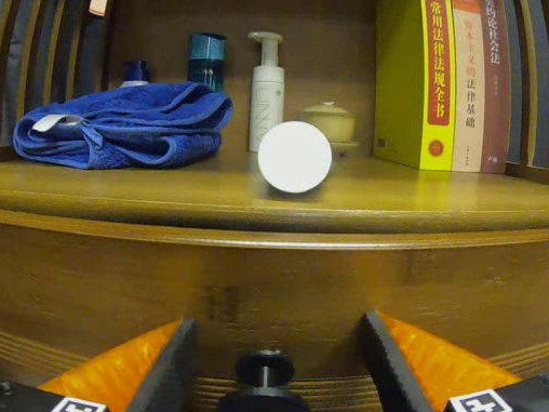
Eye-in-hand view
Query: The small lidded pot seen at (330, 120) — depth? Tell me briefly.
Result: It's roughly 50.8 centimetres from the lens.
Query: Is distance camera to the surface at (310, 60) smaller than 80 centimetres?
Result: Yes
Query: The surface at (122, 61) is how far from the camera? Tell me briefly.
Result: It's 54.2 centimetres away.
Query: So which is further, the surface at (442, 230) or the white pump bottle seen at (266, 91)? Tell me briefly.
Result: the white pump bottle seen at (266, 91)
